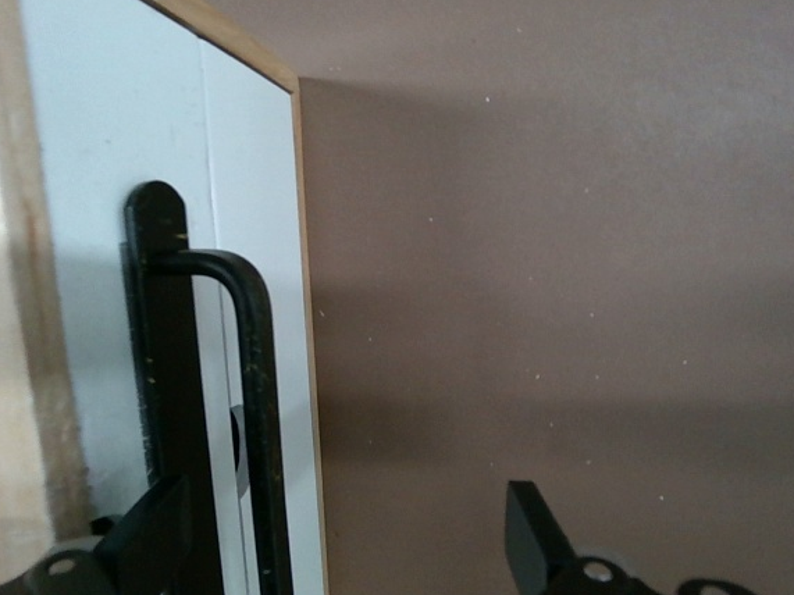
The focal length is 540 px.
### How far the fingers are from the handle at [256, 428]? Roughly is fine.
4 cm

